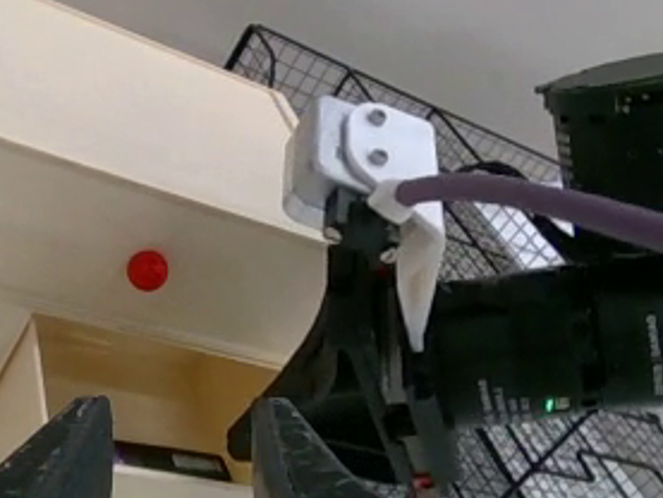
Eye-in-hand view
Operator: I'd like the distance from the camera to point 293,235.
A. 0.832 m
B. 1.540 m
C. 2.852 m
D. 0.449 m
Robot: D.
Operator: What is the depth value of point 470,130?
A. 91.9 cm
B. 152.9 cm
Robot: A.
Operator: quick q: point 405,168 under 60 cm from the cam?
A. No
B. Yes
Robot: B.
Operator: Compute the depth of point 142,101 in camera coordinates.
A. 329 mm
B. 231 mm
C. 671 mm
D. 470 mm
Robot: D.
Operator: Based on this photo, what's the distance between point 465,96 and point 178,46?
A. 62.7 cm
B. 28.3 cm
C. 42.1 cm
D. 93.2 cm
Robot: B.
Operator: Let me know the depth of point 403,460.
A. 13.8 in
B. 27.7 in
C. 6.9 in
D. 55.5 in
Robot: A.
